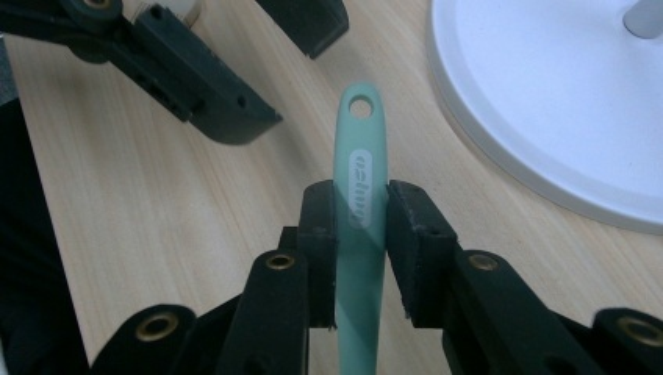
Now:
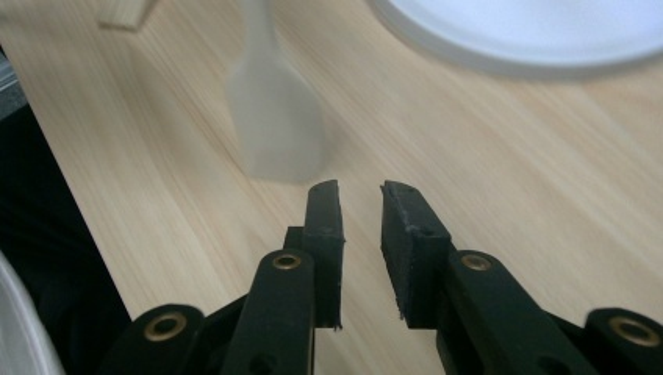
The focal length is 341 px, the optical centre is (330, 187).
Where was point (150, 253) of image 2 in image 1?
hidden
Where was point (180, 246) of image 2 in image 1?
hidden
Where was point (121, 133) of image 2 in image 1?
[127, 192]
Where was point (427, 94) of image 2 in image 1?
[483, 215]
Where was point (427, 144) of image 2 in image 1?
hidden
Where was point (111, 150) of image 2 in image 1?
[113, 211]
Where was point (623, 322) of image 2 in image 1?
on the gripper
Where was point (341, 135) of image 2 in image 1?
hidden
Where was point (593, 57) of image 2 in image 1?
out of view
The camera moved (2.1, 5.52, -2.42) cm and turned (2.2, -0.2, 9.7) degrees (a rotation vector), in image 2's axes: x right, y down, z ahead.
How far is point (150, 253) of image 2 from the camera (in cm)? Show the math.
Same point in image 1: hidden, so can't triangulate
Depth ≈ 16.3 cm
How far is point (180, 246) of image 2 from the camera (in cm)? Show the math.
Same point in image 1: hidden, so can't triangulate
Depth ≈ 16.3 cm
